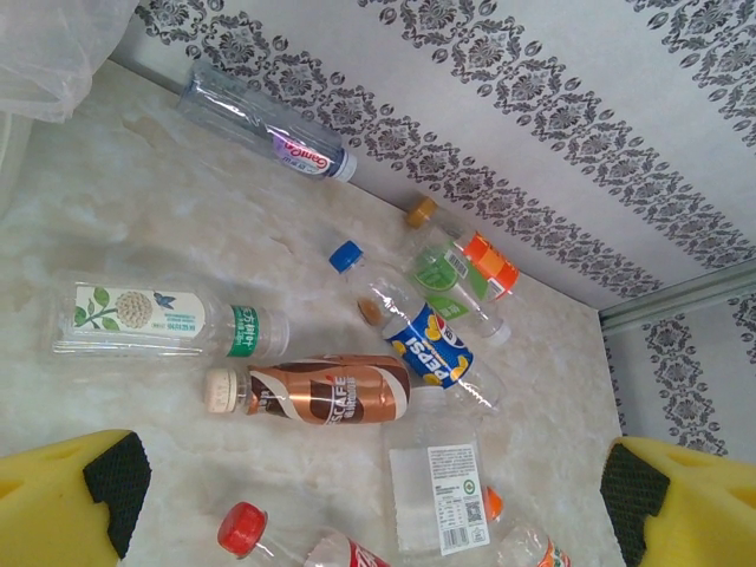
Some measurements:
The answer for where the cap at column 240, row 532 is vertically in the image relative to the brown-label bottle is down.
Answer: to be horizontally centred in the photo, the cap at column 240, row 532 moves right.
